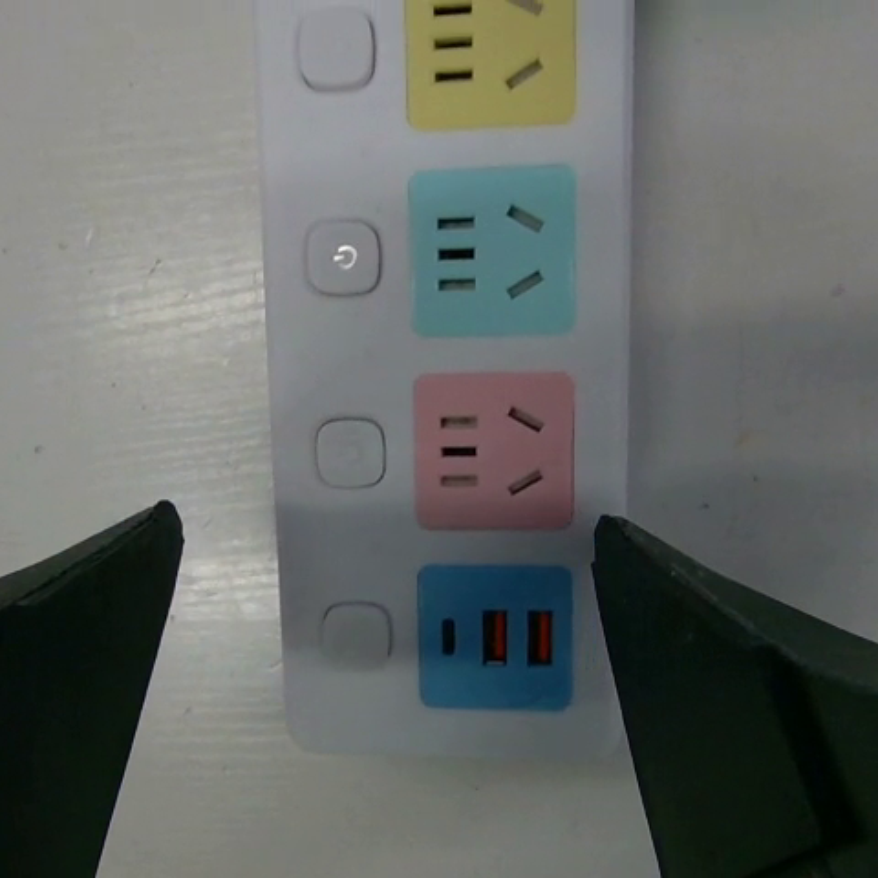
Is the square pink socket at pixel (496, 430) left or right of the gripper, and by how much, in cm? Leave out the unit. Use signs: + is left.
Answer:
-2.3
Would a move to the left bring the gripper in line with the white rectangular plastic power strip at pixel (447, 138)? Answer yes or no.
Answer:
No.
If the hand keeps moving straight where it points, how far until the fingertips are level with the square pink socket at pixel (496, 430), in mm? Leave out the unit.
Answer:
19
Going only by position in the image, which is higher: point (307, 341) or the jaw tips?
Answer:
Point (307, 341).
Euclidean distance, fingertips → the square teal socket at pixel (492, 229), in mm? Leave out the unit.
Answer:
66
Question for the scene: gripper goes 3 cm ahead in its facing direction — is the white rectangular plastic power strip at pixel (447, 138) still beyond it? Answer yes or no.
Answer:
Yes.
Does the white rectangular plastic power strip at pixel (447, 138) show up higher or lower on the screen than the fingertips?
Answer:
Higher.
